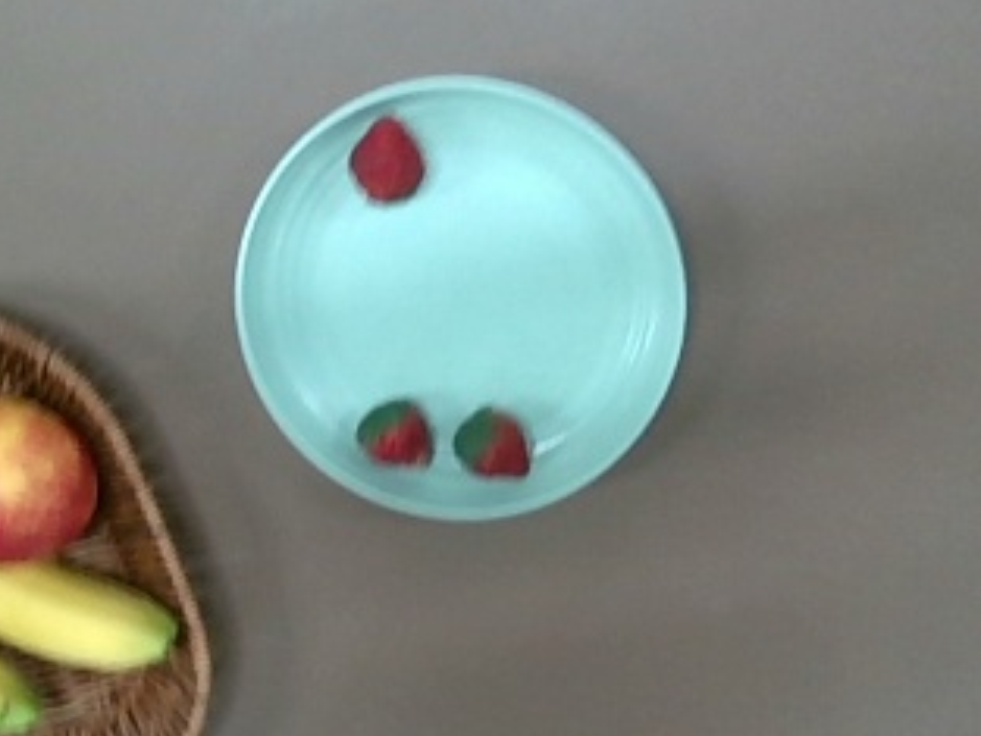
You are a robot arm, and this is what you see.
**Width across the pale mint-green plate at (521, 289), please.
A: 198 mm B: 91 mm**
A

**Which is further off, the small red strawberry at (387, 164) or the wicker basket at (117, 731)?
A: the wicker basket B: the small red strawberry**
A

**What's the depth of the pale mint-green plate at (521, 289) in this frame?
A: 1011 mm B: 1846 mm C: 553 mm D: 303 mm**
C

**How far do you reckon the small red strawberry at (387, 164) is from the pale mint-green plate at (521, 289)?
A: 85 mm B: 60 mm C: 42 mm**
A

